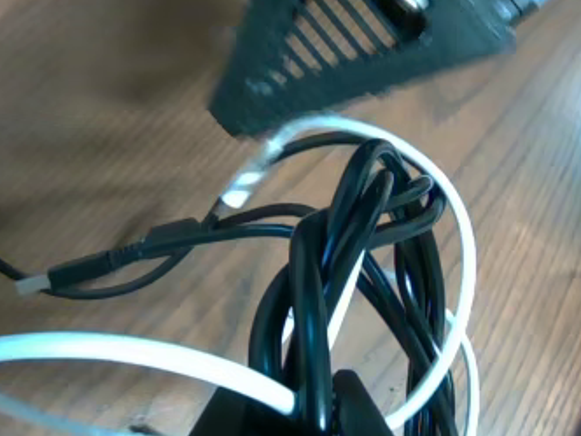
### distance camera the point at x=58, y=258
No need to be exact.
Maybe 26 centimeters.

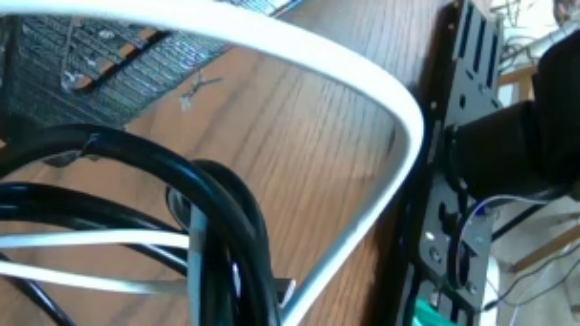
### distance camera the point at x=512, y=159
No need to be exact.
Maybe 40 centimeters.

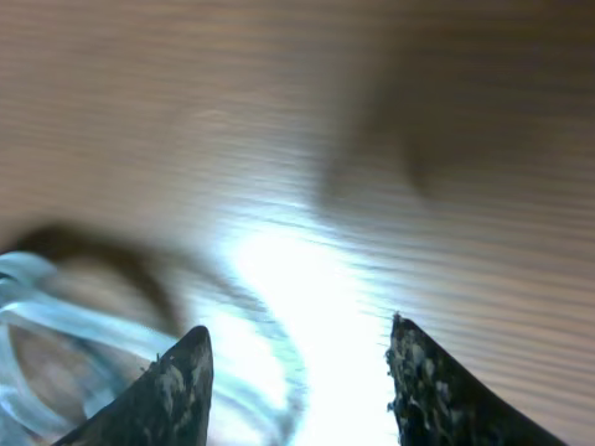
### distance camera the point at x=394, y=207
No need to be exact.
Maybe 14 centimeters.

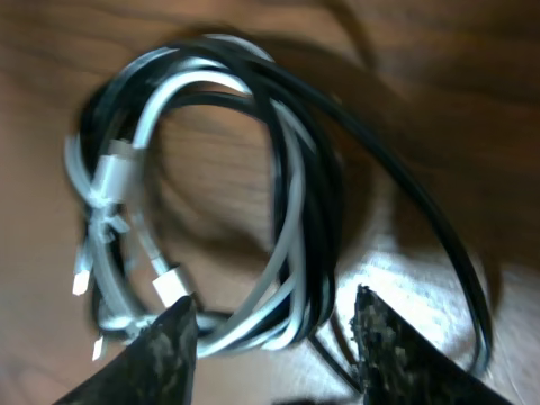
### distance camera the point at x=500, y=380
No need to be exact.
Maybe 10 centimeters.

